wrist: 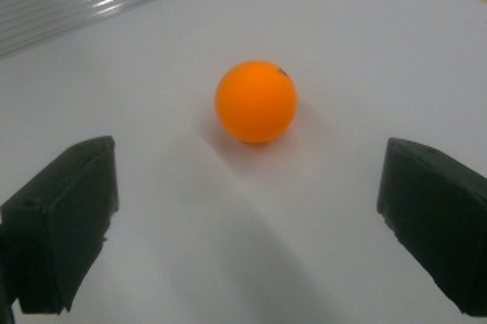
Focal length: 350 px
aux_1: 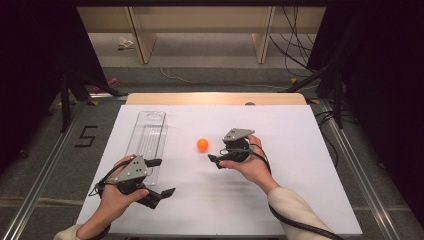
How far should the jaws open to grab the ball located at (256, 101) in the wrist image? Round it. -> Looks like 4 cm.
